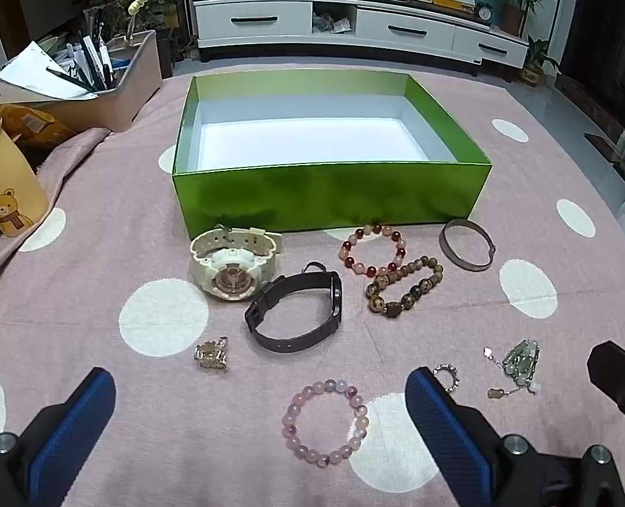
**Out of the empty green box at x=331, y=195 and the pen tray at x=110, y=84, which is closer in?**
empty green box

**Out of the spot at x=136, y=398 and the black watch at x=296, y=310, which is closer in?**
spot at x=136, y=398

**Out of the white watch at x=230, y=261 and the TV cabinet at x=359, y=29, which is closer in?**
white watch

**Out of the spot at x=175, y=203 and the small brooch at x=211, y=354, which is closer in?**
small brooch at x=211, y=354

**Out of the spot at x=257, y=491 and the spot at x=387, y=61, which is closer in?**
spot at x=257, y=491

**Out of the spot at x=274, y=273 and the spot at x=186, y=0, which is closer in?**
spot at x=274, y=273

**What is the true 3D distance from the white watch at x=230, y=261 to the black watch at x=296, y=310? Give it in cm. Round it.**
6

